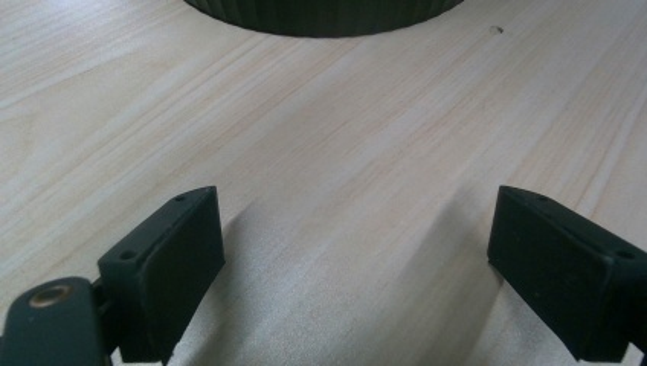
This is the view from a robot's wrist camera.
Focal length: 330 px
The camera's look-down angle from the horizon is 62°.
